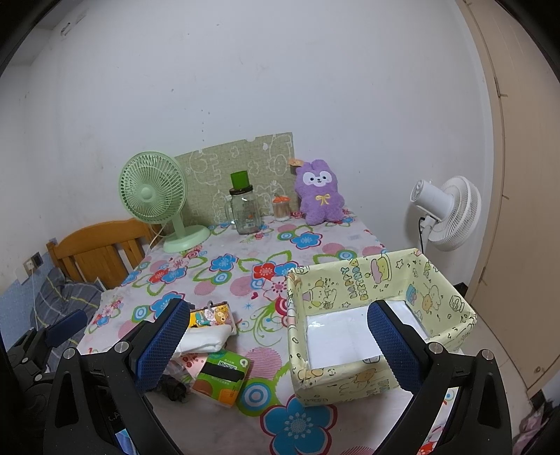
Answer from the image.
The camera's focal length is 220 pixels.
- Check which of the white fan and the box near (x=405, y=275) is farther from the camera.
- The white fan
- What would you say the width of the purple plush rabbit is? Use m.
- 0.119 m
- How far does the camera sit from the purple plush rabbit? Use m.
- 0.626 m
- How far does the purple plush rabbit near (x=315, y=187) sit from the box near (x=405, y=275)? Use m.
- 0.413 m
